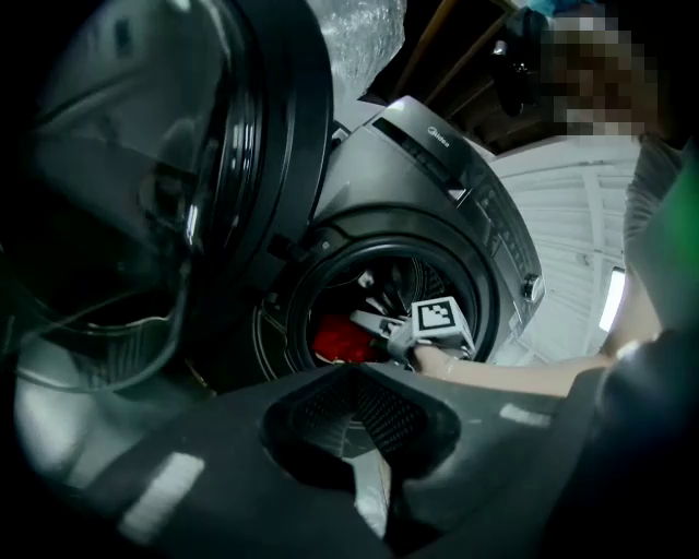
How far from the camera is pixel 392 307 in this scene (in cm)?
75.7

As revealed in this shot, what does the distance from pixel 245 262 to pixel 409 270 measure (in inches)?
26.34

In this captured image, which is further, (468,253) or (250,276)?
(468,253)

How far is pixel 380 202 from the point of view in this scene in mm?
219

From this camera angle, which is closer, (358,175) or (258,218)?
(258,218)

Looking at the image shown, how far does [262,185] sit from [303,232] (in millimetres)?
73

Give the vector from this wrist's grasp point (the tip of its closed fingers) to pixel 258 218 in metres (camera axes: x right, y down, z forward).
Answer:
(-0.096, -0.113, 0.029)

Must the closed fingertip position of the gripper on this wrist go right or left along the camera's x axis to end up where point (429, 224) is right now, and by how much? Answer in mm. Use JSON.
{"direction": "right", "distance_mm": 113}

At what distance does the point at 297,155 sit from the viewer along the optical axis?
12.1 centimetres

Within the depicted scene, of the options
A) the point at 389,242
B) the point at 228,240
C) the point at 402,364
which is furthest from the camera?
the point at 389,242

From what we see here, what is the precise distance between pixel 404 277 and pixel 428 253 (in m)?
0.488

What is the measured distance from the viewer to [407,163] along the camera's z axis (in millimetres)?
211

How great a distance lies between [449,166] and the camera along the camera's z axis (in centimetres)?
21.2

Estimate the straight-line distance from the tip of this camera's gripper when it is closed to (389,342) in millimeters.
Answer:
127

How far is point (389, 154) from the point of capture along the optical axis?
210mm

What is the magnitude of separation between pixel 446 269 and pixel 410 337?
0.441 feet

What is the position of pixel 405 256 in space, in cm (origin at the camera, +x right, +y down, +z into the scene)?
(8.5, -4.1, 25.0)

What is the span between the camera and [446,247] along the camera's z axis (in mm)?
245

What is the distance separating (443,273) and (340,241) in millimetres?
186

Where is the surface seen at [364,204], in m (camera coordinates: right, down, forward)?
(0.018, -0.109, 0.220)

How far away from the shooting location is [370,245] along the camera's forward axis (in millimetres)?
244

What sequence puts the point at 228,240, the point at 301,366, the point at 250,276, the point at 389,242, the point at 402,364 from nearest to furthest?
the point at 228,240
the point at 250,276
the point at 402,364
the point at 389,242
the point at 301,366

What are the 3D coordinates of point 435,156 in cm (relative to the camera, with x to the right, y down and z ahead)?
(13.4, -20.1, 21.0)

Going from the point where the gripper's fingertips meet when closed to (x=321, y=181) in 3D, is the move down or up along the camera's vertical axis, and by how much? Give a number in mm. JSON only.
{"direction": "up", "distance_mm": 159}

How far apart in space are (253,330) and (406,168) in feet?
1.215

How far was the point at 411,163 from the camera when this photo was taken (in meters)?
0.211
